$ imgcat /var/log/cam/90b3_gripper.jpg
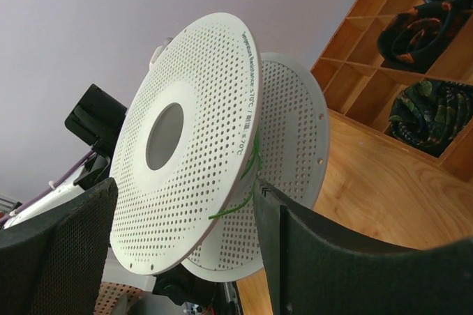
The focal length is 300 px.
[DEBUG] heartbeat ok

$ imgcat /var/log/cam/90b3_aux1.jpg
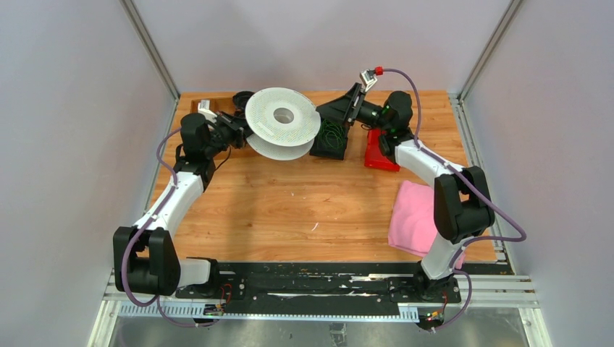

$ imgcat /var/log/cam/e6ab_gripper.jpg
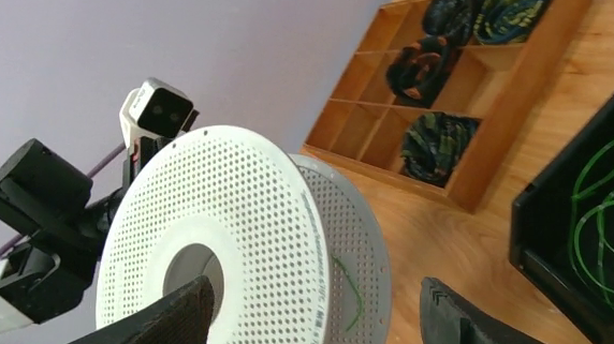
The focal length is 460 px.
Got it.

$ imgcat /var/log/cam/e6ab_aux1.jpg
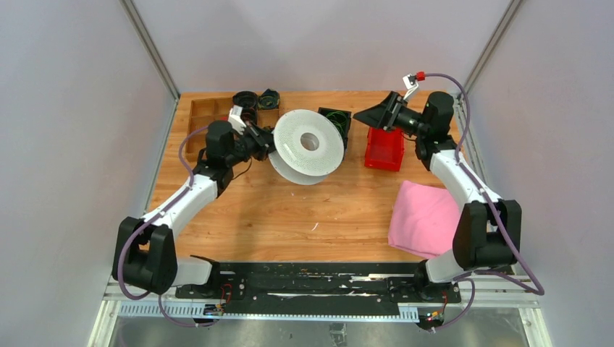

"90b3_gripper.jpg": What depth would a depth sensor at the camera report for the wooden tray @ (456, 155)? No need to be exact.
30 cm or so.
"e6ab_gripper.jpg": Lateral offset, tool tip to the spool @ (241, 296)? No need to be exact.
Approximately 5 cm left.
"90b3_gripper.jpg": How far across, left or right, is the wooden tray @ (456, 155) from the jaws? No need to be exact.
27 cm right, roughly.
